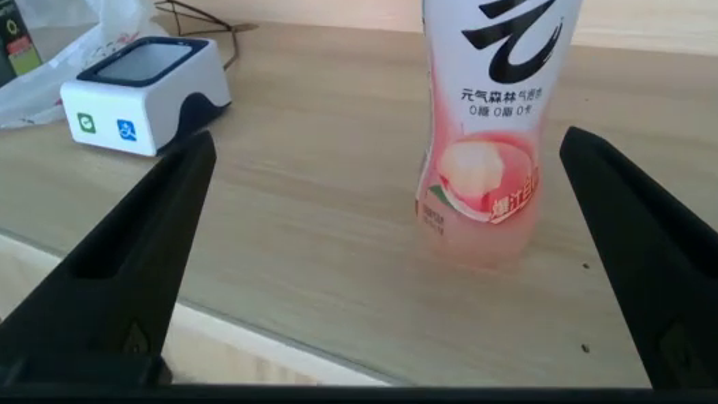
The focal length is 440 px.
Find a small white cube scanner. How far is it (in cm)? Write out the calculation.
Location: (152, 93)
Edges: (76, 140), (217, 55)
Size in the image = √((217 - 76)² + (140 - 55)²) = 165 px
True size ≈ 14.2 cm
Distance from the camera = focal length · true size / size in the image = 440 · 14.2 / 165 = 37.9 cm
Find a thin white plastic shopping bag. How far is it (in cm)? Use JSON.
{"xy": [85, 6], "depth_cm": 60.1}
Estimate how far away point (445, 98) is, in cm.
19.5
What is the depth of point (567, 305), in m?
0.22
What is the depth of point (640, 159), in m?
0.32
